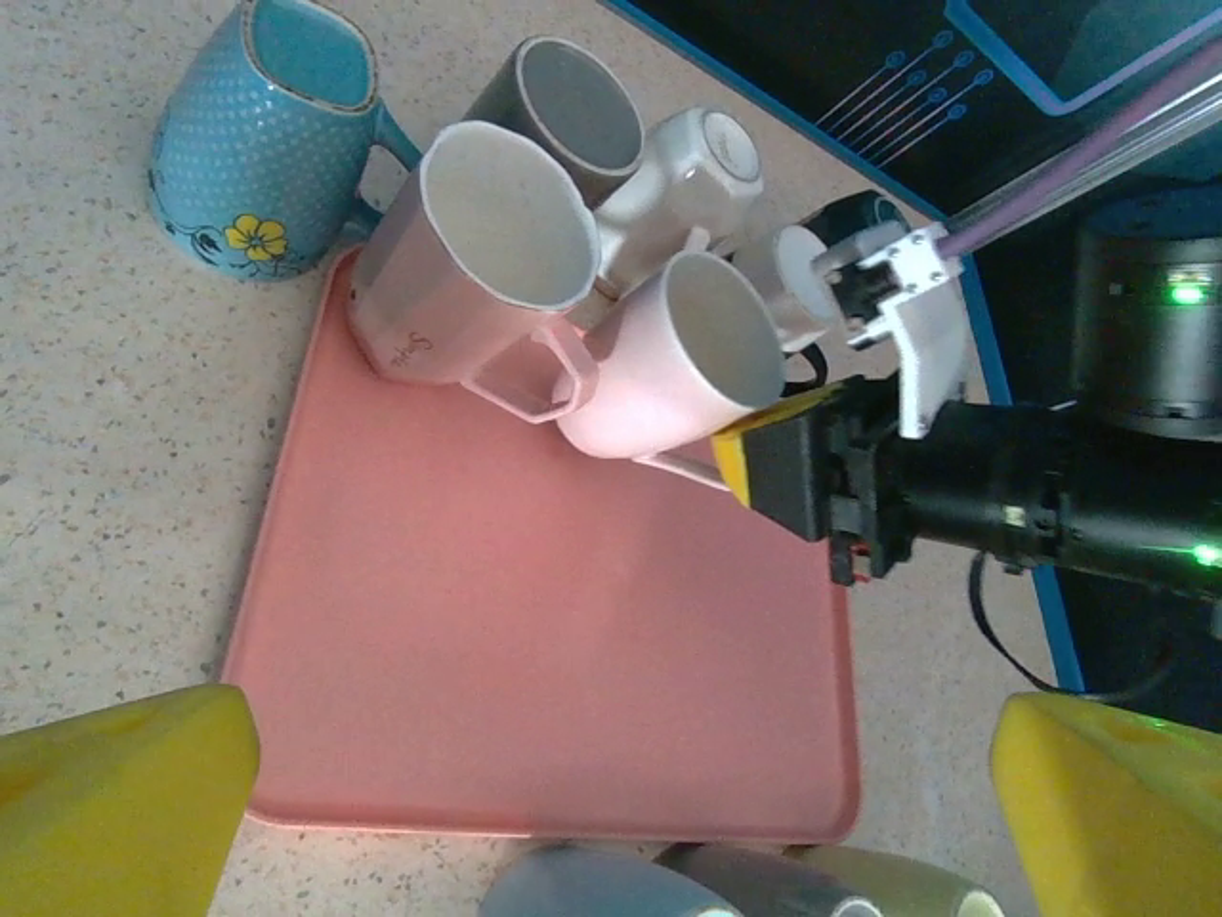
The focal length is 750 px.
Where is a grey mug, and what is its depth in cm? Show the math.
Location: (573, 106)
Edge pixels: (500, 67), (638, 163)
Apparent size = √((638 − 500)² + (163 − 67)²) = 168 px
True size ≈ 7.5 cm
Depth = focal length × true size ÷ apparent size = 750 × 7.5 ÷ 168 = 33.5 cm
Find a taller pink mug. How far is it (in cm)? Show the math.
Location: (476, 247)
Edge pixels: (455, 380), (530, 140)
Apparent size = √((530 − 455)² + (380 − 140)²) = 251 px
True size ≈ 10.8 cm
Depth = focal length × true size ÷ apparent size = 750 × 10.8 ÷ 251 = 32.3 cm
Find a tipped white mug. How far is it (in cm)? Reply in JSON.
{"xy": [686, 163], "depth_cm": 40.2}
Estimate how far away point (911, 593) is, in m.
0.588
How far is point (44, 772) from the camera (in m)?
0.069
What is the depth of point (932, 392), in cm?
28.4
